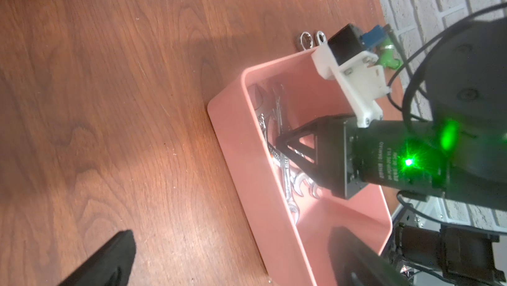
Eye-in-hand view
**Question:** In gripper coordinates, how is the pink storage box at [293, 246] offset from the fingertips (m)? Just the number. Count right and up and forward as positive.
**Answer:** (+0.051, -0.093, +0.052)

